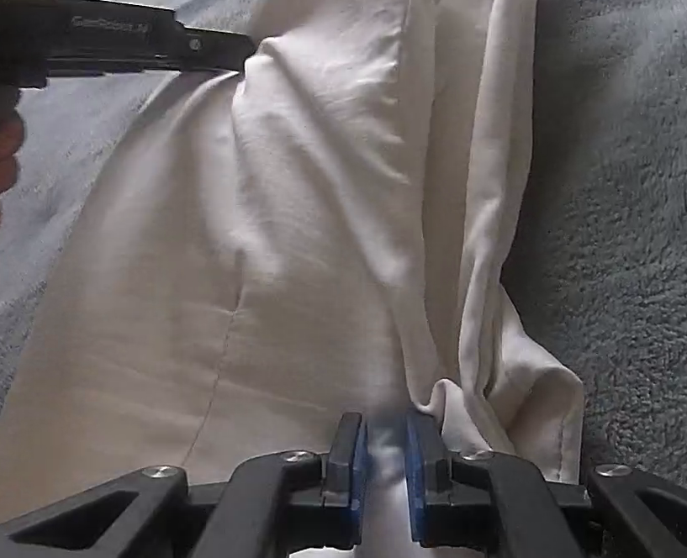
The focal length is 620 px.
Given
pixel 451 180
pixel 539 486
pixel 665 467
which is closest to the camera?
pixel 539 486

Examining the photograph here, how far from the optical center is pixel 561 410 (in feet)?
0.406

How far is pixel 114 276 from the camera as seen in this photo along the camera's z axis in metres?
0.216

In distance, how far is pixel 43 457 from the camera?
7.39 inches

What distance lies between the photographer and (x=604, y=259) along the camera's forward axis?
0.478 ft

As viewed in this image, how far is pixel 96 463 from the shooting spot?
16.3cm

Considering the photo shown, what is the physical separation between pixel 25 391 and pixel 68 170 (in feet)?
0.568

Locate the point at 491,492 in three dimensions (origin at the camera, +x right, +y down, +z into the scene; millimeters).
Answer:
(21, 31, 86)

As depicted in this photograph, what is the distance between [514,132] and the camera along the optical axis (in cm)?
17.2

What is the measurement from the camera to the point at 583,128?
17.4cm

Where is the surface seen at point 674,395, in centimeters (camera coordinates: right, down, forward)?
(7.0, 2.5, 11.8)

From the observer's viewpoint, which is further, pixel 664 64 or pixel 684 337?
pixel 664 64

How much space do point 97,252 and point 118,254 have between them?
0.047ft

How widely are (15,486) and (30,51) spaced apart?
15.3 cm

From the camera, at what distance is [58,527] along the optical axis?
7.1 centimetres

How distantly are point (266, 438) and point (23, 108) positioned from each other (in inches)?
18.10

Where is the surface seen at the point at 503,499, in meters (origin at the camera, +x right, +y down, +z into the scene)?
(0.021, 0.030, 0.080)

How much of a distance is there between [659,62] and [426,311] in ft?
0.382

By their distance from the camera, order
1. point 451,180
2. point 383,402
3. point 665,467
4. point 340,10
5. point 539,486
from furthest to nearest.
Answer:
1. point 340,10
2. point 451,180
3. point 383,402
4. point 665,467
5. point 539,486

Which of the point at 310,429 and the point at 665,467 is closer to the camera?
the point at 665,467

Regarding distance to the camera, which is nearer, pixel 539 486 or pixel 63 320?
pixel 539 486

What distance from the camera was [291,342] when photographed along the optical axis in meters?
0.158

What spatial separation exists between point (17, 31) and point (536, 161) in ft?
0.603
